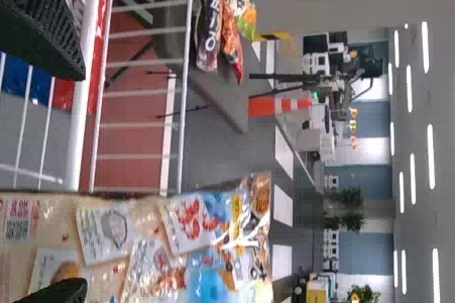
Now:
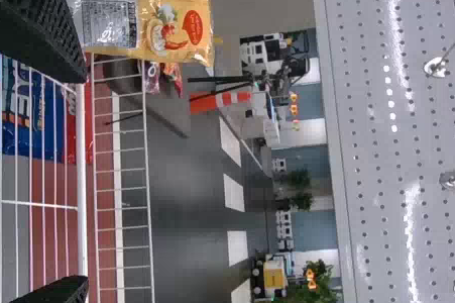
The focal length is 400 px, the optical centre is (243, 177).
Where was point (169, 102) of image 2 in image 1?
[227, 91]
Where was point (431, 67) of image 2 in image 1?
out of view
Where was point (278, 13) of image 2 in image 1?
[356, 7]
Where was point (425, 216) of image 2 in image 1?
out of view
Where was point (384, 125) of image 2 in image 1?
out of view
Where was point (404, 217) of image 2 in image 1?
out of view
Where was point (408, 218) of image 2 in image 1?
out of view
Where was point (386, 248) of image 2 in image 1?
out of view
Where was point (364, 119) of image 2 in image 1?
out of view
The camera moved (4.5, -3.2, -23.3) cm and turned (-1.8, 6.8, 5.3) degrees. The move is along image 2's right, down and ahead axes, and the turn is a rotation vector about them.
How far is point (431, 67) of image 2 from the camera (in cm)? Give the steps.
In image 1: out of view, so can't triangulate
Depth by eye ≈ 50.0 cm
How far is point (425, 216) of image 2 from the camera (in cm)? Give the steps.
In image 1: out of view, so can't triangulate
Depth by eye ≈ 48.0 cm
